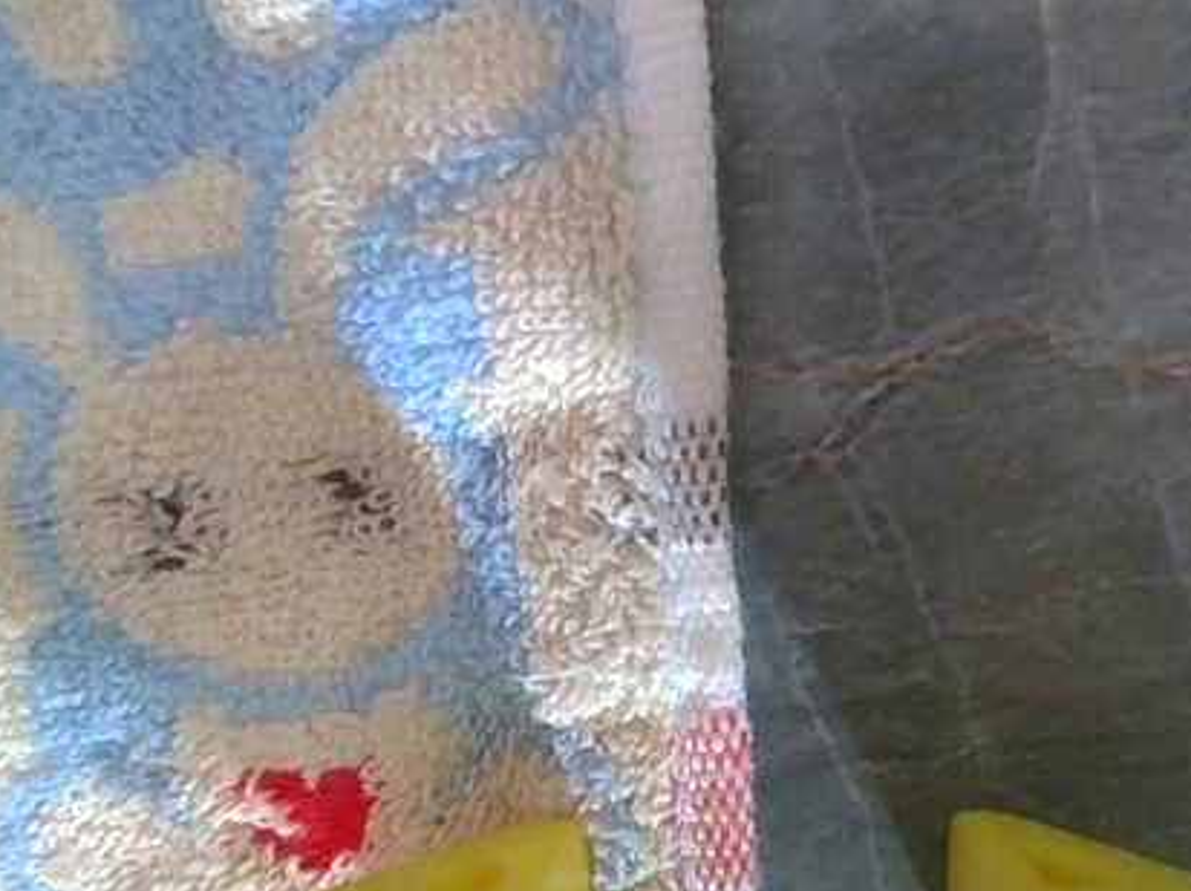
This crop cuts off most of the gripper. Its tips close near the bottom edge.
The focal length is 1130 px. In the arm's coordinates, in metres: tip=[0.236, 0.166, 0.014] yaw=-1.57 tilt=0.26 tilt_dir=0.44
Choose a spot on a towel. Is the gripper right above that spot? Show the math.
Towel: at (278, 514)
Spot straight below the gripper: (766, 870)
Gap right in the picture ≈ -0.038 m
Gap up in the picture ≈ 0.030 m
Picture right, in the arm's axes = (cos(yaw), sin(yaw)) = (cos(-1.57), sin(-1.57)) = (0.001, -1.000)
Picture up, in the arm's axes = (-sin(yaw), cos(yaw)) = (1.000, 0.001)
Move = gap right × picture right + gap up × picture up = -0.038 × (0.001, -1.000) + 0.030 × (1.000, 0.001) = (0.030, 0.038) m
New position = tip + move = (0.236, 0.166) + (0.030, 0.038) = (0.266, 0.204) m
Length of the move = √(0.030² + 0.038²) = 0.048 m
Lined up (within 0.02 m)? 0.048 ≥ 0.02, so no
